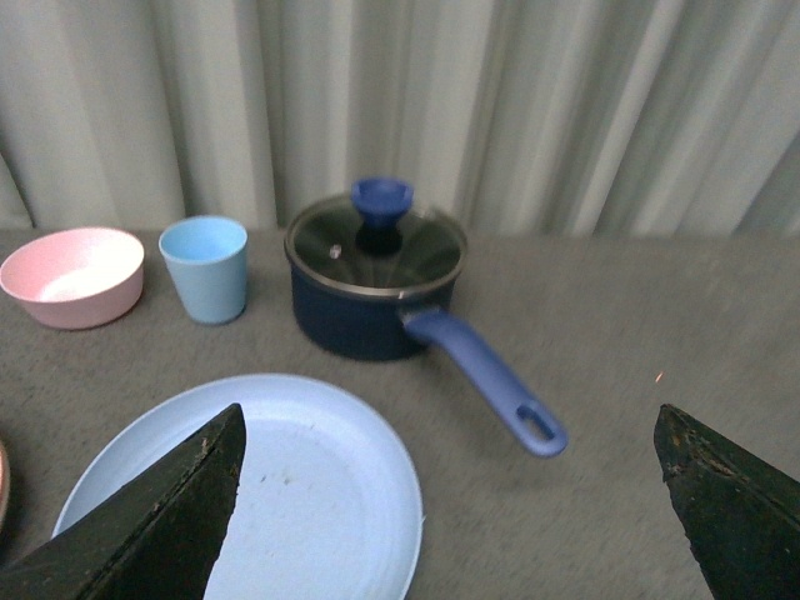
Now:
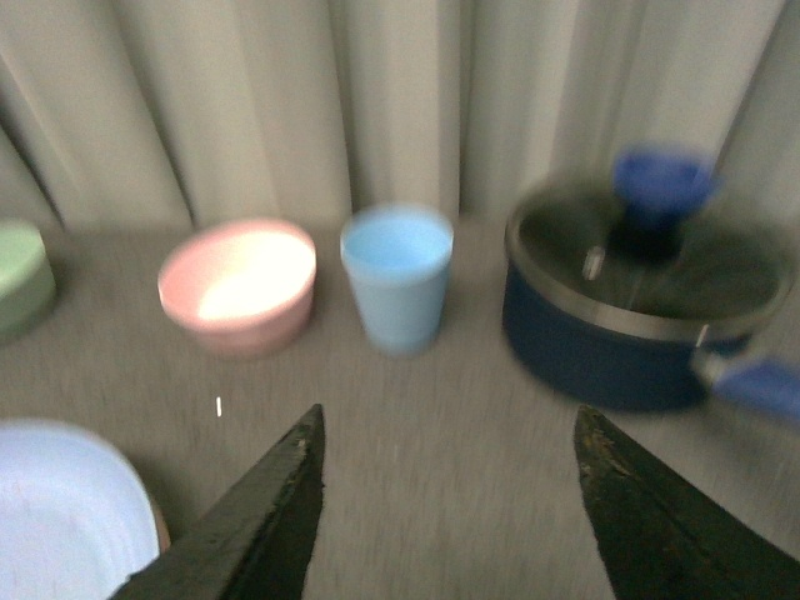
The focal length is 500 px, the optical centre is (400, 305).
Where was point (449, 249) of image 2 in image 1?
[245, 244]
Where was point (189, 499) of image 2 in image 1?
[24, 434]
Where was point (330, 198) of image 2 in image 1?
[163, 207]
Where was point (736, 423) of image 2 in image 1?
[444, 362]
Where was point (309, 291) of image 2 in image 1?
[138, 279]
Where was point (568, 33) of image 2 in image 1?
[345, 91]
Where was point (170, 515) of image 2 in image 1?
[6, 446]
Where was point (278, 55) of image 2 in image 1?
[110, 89]
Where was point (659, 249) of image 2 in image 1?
[386, 244]
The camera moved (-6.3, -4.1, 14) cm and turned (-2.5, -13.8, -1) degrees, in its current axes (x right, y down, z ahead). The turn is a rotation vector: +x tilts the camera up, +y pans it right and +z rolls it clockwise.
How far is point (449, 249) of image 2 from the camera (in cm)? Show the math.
In image 1: (245, 244)
Lens distortion: small
With the camera's turn undone = (245, 244) rotated by (2.5, 13.8, 1) degrees = (371, 223)
Parallax in x = 371 − 449 = -78 px
Pixels from centre = 371 − 400 = -29 px
Depth = (focal length × move right − pixels from centre × move ahead) / parallax = (500 × (-6.3) − (-29) × 14) / (-78) = (-3150 − (-406)) / (-78) = -2744 / (-78) = 35.2 cm
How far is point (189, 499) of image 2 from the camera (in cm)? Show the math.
In image 1: (24, 434)
Lens distortion: small
With the camera's turn undone = (24, 434) rotated by (2.5, 13.8, 1) degrees = (187, 391)
Parallax in y = 391 − 499 = -108 px
Pixels from centre = 391 − 305 = 86 px
Depth = (focal length × move down − pixels from centre × move ahead) / parallax = (500 × (-4.1) − 86 × 14) / (-108) = (-2050 − 1204) / (-108) = -3254 / (-108) = 30.1 cm
